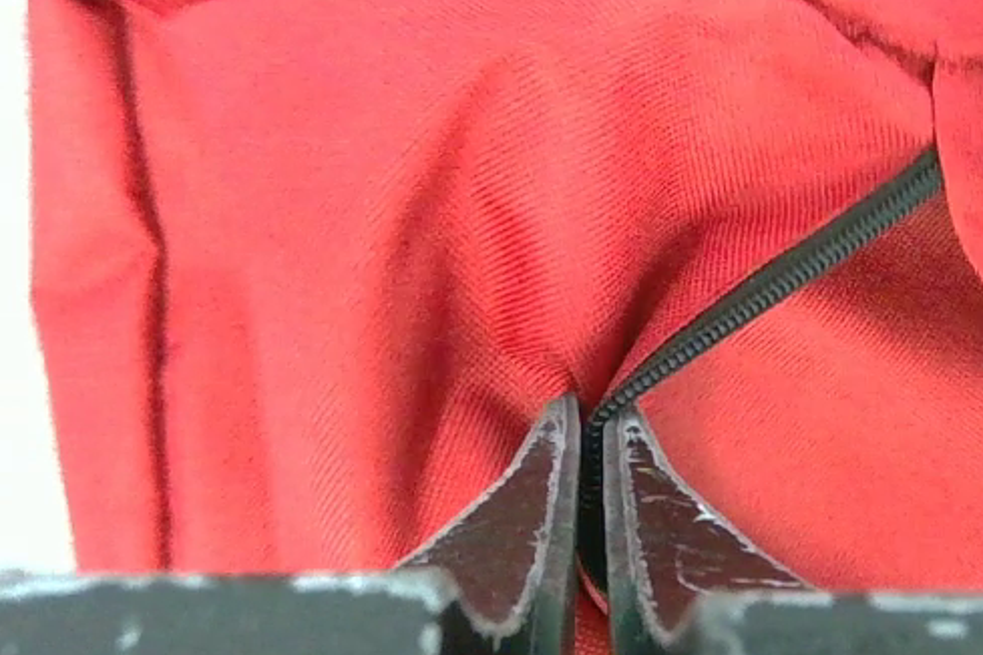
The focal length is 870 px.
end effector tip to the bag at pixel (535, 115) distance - 57 millimeters
